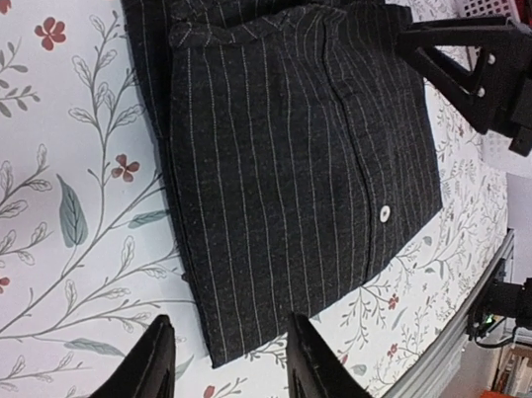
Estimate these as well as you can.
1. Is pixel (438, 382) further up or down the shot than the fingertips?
Down.
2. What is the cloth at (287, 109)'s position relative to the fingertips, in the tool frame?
Right 0.03 metres; up 0.04 metres; forward 0.11 metres.
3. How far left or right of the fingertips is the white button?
Right 0.10 metres.
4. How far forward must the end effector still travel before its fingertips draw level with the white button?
0.11 metres.
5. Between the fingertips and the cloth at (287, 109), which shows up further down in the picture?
The fingertips.
